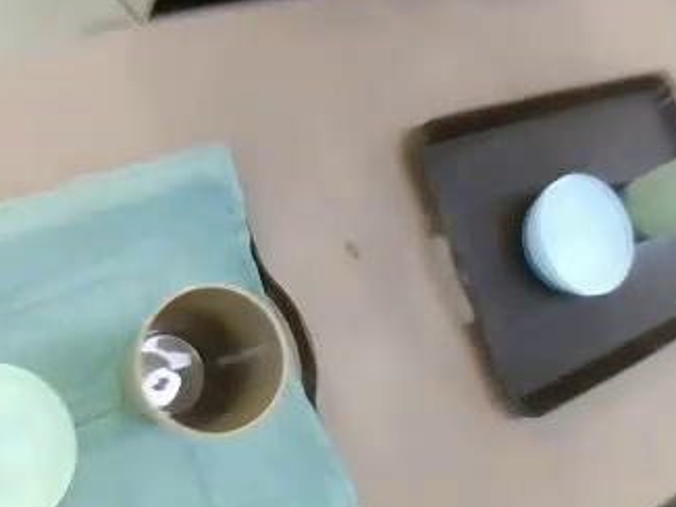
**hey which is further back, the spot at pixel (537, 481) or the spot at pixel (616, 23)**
spot at pixel (616, 23)

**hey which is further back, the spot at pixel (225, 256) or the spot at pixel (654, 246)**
spot at pixel (654, 246)

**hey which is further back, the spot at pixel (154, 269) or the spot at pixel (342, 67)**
spot at pixel (342, 67)

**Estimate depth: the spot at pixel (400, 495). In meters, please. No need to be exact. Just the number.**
0.62

